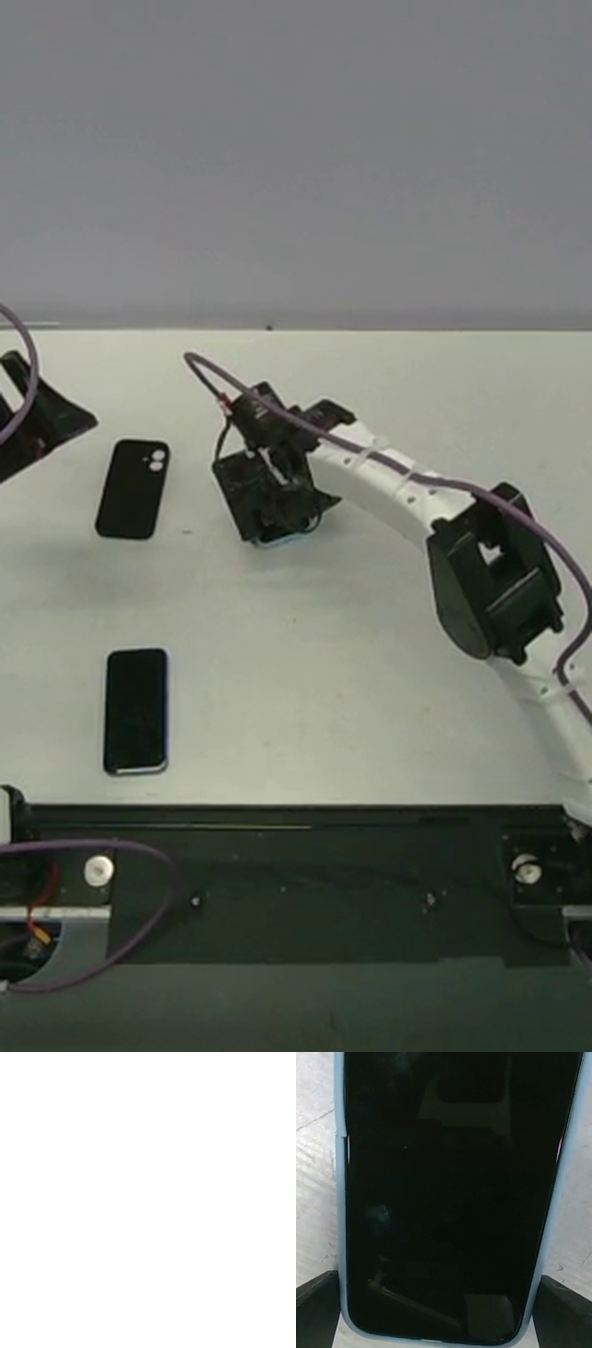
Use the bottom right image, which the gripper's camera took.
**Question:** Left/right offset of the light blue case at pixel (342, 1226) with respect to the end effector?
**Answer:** 32 millimeters to the left

